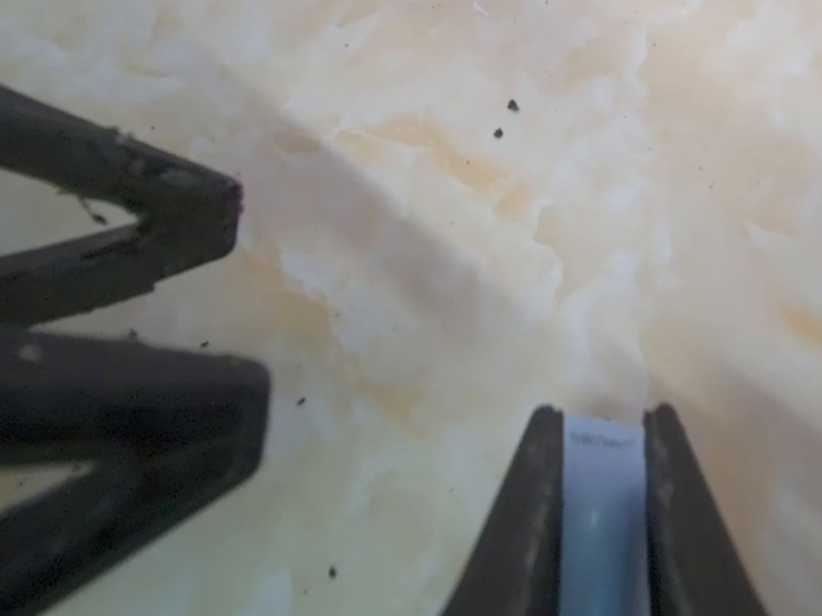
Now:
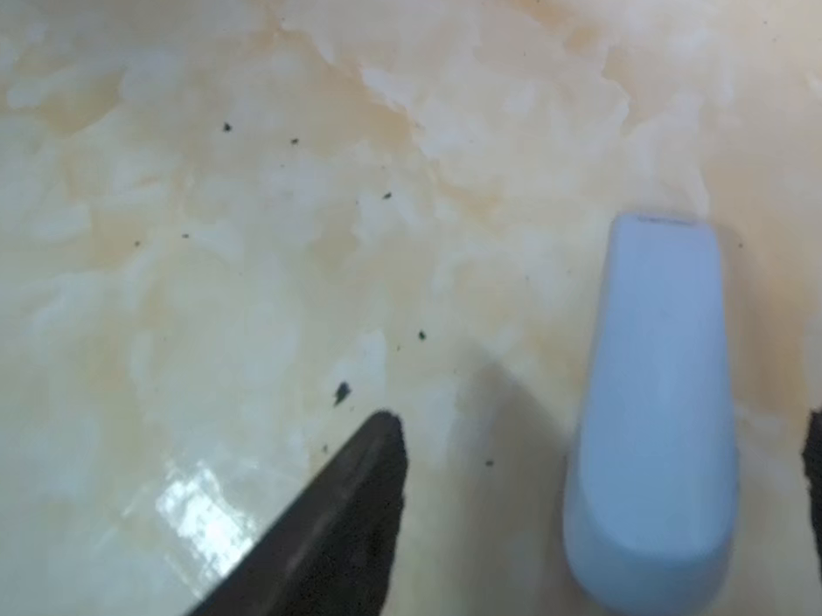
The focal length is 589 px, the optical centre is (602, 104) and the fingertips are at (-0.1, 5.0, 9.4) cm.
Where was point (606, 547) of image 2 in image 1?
out of view
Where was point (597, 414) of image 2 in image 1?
out of view
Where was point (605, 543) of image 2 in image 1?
out of view
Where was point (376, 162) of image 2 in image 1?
[290, 362]
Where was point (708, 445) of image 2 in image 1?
out of view
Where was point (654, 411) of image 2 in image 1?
out of view
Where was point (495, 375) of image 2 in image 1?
[410, 615]
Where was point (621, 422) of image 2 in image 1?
out of view
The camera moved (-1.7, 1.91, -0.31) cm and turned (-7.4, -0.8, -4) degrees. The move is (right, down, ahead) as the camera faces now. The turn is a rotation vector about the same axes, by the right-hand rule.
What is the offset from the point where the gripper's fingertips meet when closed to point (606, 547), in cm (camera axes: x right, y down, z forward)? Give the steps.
Match in image 1: out of view, so can't triangulate
Estimated depth ≈ 8.1 cm
Right of the camera ≈ 0.1 cm
Down from the camera ≈ 5.7 cm
Offset = (right, down, depth) - fingertips = (0.1, 5.7, 8.1) - (-0.1, 5.0, 9.4) = (0.2, 0.7, -1.3) cm
Would the fingertips close on that exact spot? yes
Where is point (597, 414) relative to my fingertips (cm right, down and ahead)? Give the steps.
Match in image 1: out of view, so can't triangulate
Estimated depth ≈ 9.2 cm
Right of the camera ≈ -0.1 cm
Down from the camera ≈ 4.5 cm
Offset = (right, down, depth) - fingertips = (-0.1, 4.5, 9.2) - (-0.1, 5.0, 9.4) = (0.0, -0.5, -0.2) cm
Would the fingertips close on that exact spot? yes
